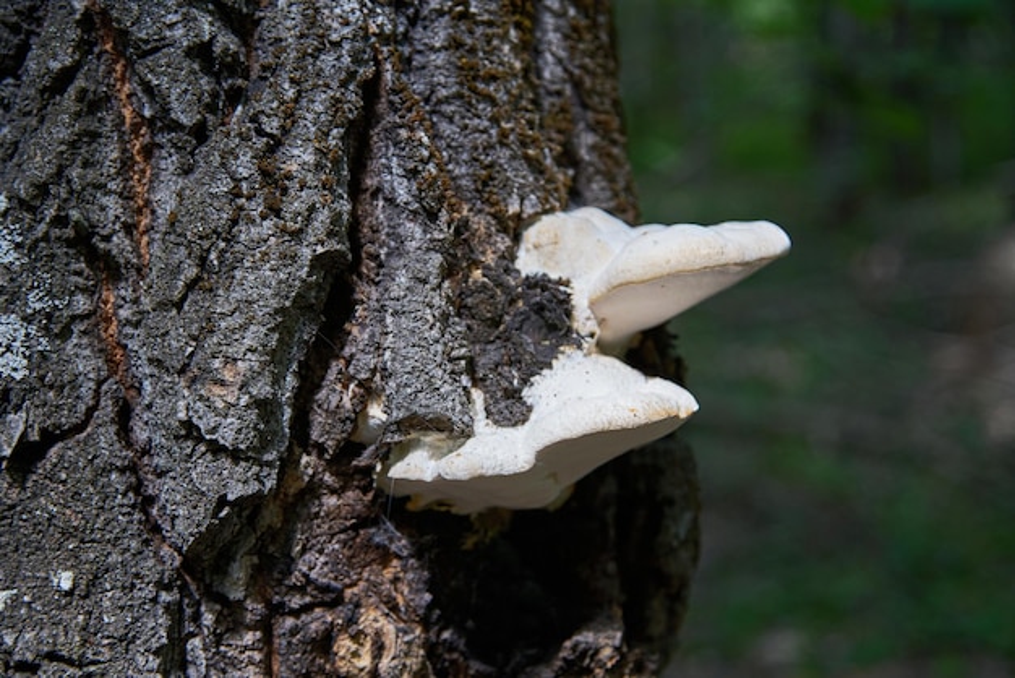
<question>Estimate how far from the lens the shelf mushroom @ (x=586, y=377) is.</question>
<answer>Its depth is about 42.4 cm.</answer>
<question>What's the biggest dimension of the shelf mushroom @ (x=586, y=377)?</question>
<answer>15.0 cm, roughly.</answer>
